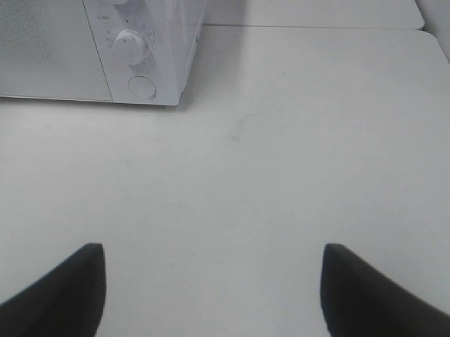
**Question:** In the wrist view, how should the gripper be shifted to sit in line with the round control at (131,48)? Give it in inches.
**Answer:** 3.5 in to the left, then 1.8 in up

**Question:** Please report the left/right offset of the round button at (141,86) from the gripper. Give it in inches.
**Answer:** 3.4 in to the left

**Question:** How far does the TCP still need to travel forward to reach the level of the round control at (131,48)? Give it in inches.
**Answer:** 14.5 in

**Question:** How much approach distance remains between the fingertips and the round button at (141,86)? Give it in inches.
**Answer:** 16.3 in

